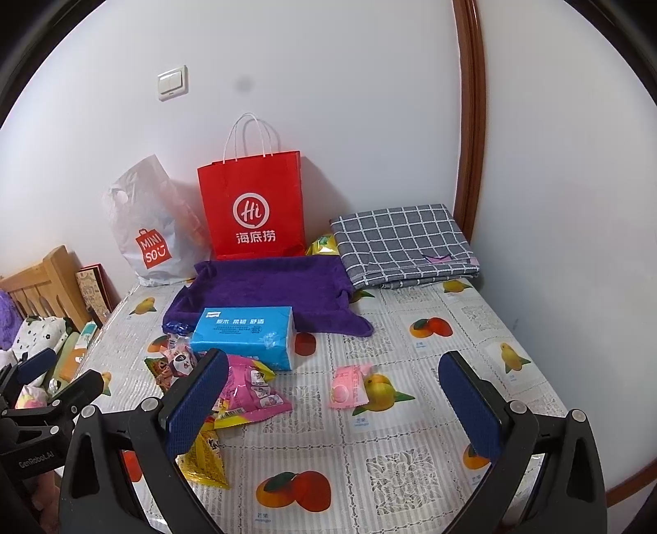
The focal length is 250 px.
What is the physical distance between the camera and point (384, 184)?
638mm

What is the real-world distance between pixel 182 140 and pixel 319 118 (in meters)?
0.36

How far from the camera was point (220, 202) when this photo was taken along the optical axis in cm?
50.7

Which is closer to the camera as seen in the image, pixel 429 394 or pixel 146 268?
pixel 429 394

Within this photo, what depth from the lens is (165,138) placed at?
48.2 centimetres

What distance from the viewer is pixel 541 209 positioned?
1.290 feet

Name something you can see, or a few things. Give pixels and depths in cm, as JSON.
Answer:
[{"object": "small pink packet", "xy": [348, 387], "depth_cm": 30.8}, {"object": "yellow pack", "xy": [205, 455], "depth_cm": 20.3}, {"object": "big pink pack", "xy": [251, 390], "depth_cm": 27.2}]

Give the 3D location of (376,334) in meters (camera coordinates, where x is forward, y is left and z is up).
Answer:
(0.419, -0.073, -0.092)

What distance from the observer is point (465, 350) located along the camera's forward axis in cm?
37.1

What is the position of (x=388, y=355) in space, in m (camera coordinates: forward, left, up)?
(0.375, -0.085, -0.118)

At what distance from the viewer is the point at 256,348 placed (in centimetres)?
33.2

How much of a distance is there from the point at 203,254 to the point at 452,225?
0.66 metres

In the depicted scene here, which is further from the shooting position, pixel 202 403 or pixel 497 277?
pixel 497 277

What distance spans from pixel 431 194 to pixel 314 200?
33.4cm

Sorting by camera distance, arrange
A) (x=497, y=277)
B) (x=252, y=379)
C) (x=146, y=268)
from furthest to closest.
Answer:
1. (x=497, y=277)
2. (x=146, y=268)
3. (x=252, y=379)

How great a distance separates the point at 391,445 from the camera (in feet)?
0.82

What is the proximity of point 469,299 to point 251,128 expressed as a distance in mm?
642

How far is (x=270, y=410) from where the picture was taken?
285 mm
